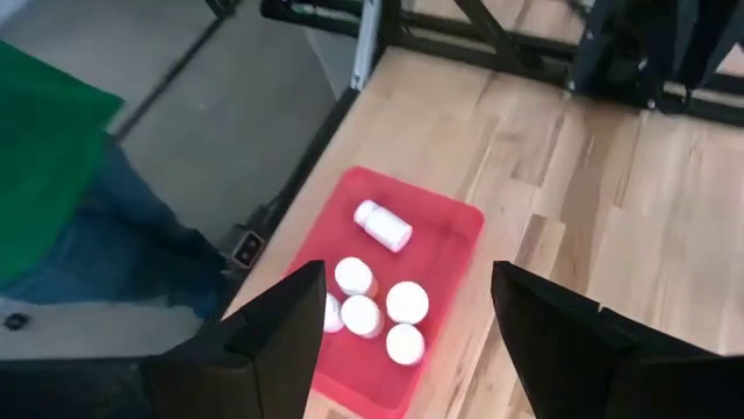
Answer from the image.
A grasp on the white cap at pixel <403, 342> requires a jaw opening of about 3.9 centimeters.
Of the two, the white cap at pixel <403, 342> and the bottle at pixel <380, 222>, the farther is the bottle.
At full length, the bottle at pixel <380, 222> measures close to 7.8 centimeters.
The distance of the red basket at pixel <360, 378> from the bottle at pixel <380, 222> is about 18.7 centimeters.
From where the picture was taken, the red basket is about 44.0 centimeters away.
A gripper closing on the bottle at pixel <380, 222> needs an opening of about 3.9 centimeters.
